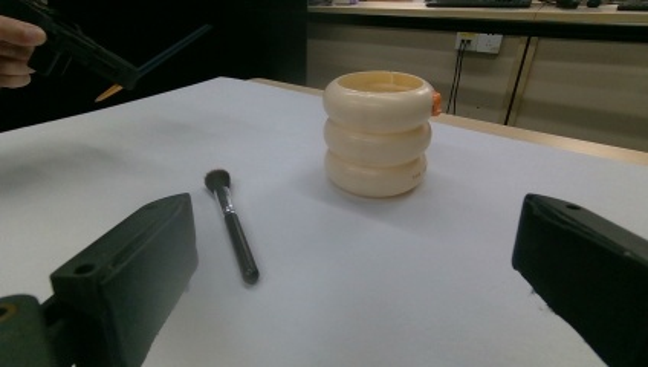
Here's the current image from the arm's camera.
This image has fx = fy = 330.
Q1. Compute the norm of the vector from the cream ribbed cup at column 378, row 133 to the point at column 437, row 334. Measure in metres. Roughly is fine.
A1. 0.16

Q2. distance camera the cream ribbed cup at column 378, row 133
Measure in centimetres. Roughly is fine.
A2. 28

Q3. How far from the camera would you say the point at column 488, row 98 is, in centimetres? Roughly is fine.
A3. 143

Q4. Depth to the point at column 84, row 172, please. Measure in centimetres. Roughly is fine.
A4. 37

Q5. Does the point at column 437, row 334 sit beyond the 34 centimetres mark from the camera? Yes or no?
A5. no

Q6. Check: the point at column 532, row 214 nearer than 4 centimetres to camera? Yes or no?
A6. no

